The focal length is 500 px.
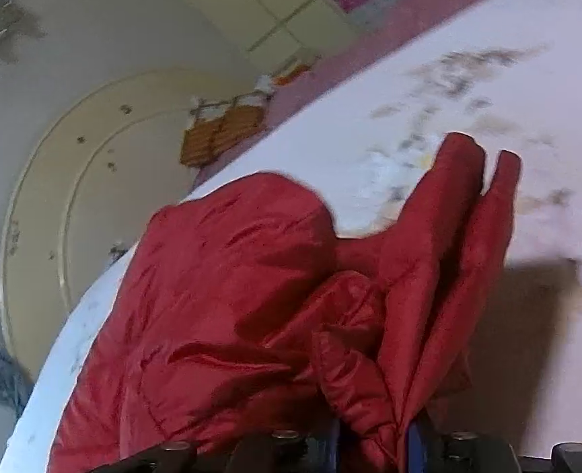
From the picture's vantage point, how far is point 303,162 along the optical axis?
560 mm

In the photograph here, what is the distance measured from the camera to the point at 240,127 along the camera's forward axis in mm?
2039

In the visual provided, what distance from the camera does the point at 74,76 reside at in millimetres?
1901

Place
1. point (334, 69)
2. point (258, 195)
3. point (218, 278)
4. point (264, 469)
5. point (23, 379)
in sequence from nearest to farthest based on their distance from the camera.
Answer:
point (264, 469) < point (218, 278) < point (258, 195) < point (23, 379) < point (334, 69)

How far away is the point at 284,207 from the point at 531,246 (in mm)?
129

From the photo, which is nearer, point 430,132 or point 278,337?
point 278,337

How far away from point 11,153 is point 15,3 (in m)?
0.655

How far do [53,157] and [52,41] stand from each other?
0.598m

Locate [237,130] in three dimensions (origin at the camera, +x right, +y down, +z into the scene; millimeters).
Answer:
(-228, -433, 2039)

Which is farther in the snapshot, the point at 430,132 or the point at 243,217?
the point at 430,132

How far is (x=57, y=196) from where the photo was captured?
1645 millimetres

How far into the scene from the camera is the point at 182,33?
2.402 metres

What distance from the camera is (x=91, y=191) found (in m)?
1.745

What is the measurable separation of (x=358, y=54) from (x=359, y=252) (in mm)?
1713

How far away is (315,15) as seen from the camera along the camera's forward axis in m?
2.462

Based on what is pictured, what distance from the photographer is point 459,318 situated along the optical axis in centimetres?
14.0

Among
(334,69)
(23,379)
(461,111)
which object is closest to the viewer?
(461,111)

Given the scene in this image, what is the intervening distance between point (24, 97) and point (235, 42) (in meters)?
1.315

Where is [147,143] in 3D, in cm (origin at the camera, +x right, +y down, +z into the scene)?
(-59.6, -38.6, 200.1)

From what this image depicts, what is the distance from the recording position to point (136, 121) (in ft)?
6.543

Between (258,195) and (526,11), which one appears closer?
(258,195)

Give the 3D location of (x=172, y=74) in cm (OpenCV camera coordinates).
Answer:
(-56.8, -75.6, 223.0)

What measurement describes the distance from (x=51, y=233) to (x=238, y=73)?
141.2 centimetres
